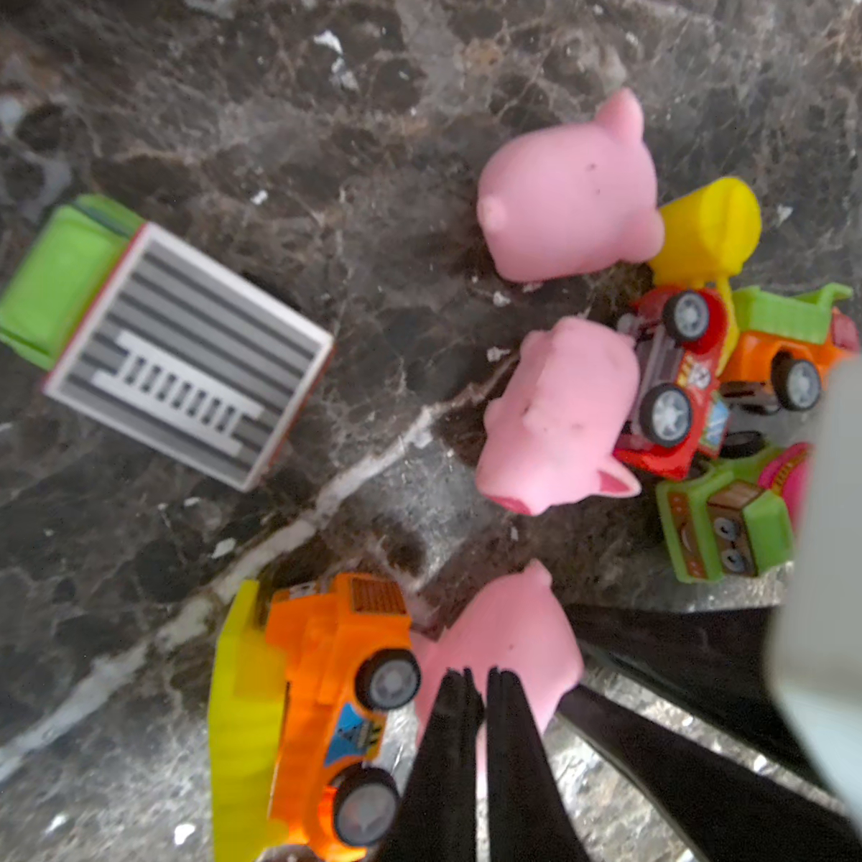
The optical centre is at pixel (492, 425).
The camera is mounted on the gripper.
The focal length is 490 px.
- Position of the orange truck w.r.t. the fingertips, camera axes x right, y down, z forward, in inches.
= (-1.1, -0.1, -0.2)
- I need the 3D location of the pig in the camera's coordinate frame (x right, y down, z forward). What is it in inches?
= (0.2, 1.9, 4.5)
